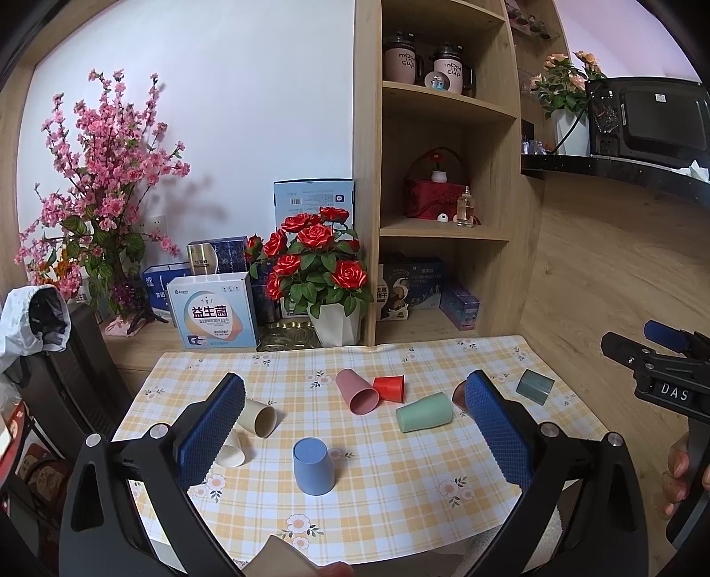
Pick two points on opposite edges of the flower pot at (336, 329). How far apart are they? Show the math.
True span: about 13.4 cm
Opposite edges: (313, 327), (360, 322)
Span in pixels = sqrt((360 - 313)^2 + (327 - 322)^2) = 47 px
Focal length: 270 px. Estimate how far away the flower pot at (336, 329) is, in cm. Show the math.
Depth = focal length * true span / span in pixels = 270 * 13.4 / 47 = 77.0 cm
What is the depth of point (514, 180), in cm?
64.0
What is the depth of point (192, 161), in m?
0.818
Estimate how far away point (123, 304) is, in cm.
84.6
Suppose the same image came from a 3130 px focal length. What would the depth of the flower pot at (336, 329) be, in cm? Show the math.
Depth = focal length * true span / span in pixels = 3130 * 13.4 / 47 = 892.4 cm
